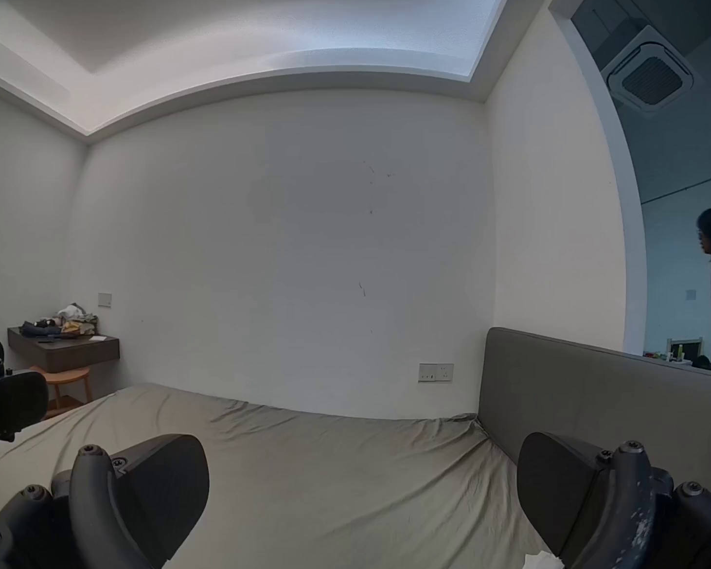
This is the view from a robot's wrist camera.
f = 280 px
[request] Estimate the distance from the camera to the spot at 286,476.
[reply] about 0.753 m
[request] Depth estimate for the spot at 493,430, please.
[reply] about 1.026 m
[request] Distance from the spot at 493,430 to the spot at 461,408?
[reply] about 0.259 m
